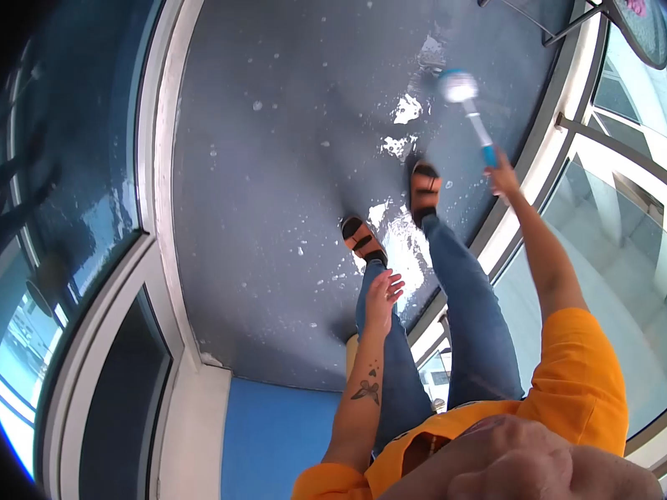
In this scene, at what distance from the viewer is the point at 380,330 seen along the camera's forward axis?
1.524ft

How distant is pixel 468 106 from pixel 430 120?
187 mm

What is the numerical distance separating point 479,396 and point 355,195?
0.678 m

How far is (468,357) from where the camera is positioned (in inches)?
16.02

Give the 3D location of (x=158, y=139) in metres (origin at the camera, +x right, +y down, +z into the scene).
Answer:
(-0.532, -0.331, 0.582)

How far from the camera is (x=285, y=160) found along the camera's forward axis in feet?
2.453

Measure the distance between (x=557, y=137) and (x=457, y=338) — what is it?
2.544ft

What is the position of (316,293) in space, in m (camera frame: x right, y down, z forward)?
(-0.075, 0.184, 1.083)

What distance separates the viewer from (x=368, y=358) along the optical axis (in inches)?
16.97

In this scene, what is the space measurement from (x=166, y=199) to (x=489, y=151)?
3.222 ft

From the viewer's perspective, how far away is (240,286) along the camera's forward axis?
1.053m

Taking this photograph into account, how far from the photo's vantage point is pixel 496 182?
436 mm

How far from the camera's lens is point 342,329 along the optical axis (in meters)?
1.257

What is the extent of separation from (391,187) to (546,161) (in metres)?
0.559

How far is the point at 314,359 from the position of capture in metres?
1.409

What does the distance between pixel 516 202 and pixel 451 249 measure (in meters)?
0.197

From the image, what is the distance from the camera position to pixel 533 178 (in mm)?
632

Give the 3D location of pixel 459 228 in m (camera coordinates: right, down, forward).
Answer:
(0.479, -0.086, 0.892)
